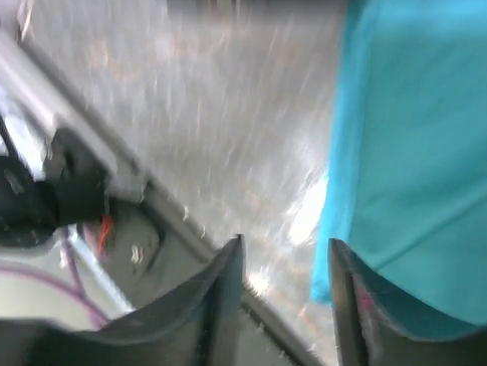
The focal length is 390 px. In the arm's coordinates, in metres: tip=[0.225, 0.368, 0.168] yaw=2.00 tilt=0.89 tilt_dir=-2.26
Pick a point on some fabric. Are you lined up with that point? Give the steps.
Fabric: at (470, 191)
Spot straight below the gripper: (390, 202)
Error right in the picture ≈ 0.053 m
Error up in the picture ≈ 0.011 m
Picture right, in the arm's axes = (cos(yaw), sin(yaw)) = (cos(2.00), sin(2.00)) = (-0.416, 0.909)
Picture up, in the arm's axes = (-sin(yaw), cos(yaw)) = (-0.909, -0.416)
Move = error right * picture right + error up * picture up = 0.053 * (-0.416, 0.909) + 0.011 * (-0.909, -0.416) = (-0.032, 0.044) m
New position = tip + move = (0.225, 0.368) + (-0.032, 0.044) = (0.193, 0.412) m
Length of the move = sqrt((-0.032)^2 + 0.044^2) = 0.054 m
Lined up (within 0.02 m)? 0.054 >= 0.02, so no
